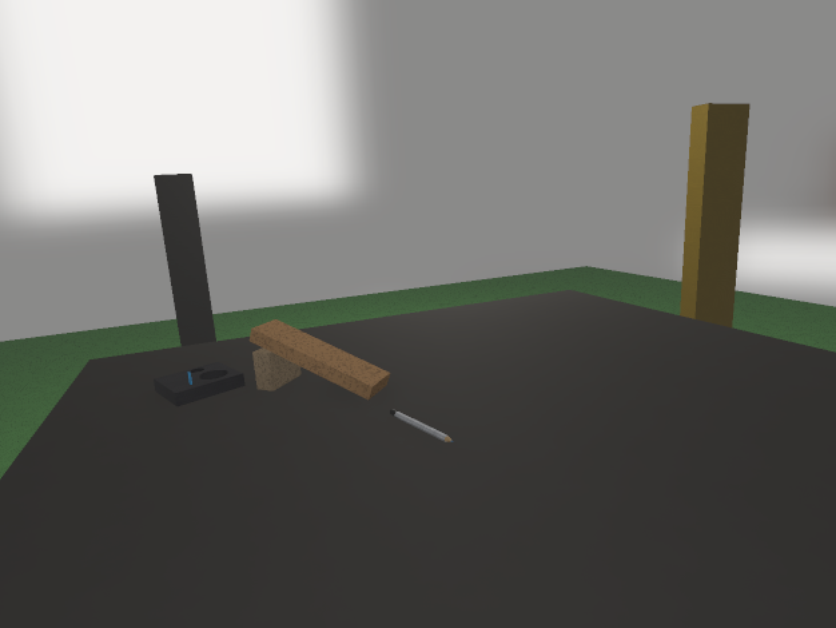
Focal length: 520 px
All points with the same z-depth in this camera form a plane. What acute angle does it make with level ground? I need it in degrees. 77°.
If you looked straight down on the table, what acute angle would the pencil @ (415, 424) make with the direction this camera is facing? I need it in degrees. 39°.
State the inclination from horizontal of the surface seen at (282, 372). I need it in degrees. 90°.
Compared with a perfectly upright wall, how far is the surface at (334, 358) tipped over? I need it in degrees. 70°.
